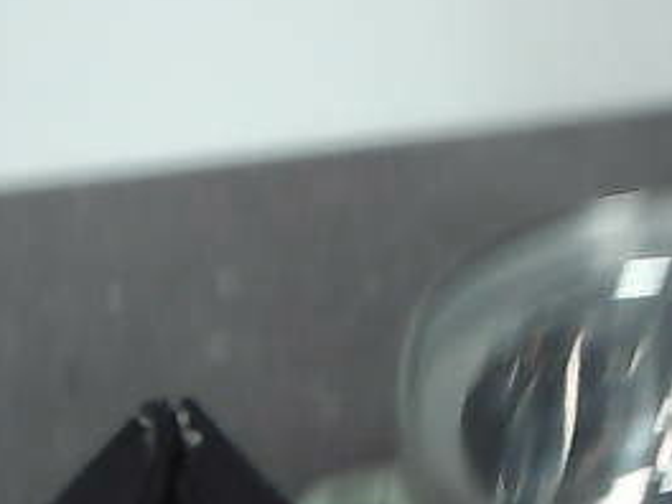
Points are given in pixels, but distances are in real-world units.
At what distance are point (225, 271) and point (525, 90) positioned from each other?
0.31 metres

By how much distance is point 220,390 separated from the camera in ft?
1.85

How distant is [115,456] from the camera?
4.47 inches

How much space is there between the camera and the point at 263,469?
1.662 feet

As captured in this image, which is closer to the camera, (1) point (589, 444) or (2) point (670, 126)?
(1) point (589, 444)

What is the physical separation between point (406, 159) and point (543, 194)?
107 millimetres

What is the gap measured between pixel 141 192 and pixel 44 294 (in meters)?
0.15

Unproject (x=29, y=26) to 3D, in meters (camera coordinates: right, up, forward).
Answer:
(-0.204, 0.151, 0.751)

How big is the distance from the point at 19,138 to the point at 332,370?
1.071 feet

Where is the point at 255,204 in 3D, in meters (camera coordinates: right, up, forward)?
(-0.053, 0.031, 0.764)

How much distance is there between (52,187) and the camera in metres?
0.80

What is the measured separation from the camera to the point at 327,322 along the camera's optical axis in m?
0.62

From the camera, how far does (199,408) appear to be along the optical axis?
1.806 ft

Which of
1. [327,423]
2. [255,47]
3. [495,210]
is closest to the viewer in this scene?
[327,423]

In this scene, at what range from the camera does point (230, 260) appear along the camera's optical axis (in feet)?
2.27

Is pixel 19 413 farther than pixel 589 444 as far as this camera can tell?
Yes

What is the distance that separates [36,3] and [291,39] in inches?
7.02

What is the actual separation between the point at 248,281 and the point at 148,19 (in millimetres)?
218

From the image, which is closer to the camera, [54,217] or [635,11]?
[54,217]

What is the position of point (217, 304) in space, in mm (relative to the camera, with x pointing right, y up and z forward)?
(-65, -29, 642)

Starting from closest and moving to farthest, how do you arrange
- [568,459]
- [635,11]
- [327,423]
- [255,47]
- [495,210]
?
[568,459]
[327,423]
[495,210]
[255,47]
[635,11]

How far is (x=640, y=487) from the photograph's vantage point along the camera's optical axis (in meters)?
0.40

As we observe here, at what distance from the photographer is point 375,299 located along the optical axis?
646 millimetres
